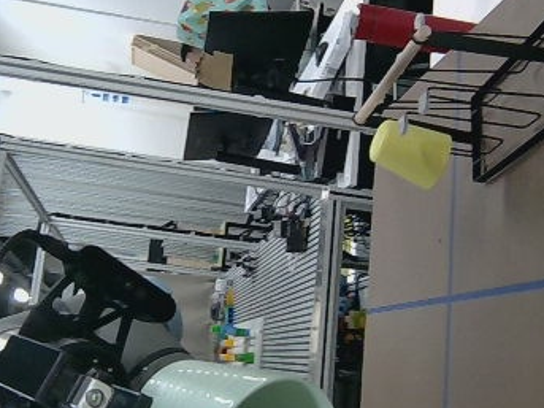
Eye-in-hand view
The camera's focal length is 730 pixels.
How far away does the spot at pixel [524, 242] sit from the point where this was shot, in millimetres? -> roughly 880 mm
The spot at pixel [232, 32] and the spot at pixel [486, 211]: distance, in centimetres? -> roughly 150 cm
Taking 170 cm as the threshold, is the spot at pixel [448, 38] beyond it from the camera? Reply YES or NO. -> NO
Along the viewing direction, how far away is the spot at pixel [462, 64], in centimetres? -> roughly 114 cm
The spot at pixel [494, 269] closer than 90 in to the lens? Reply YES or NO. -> YES
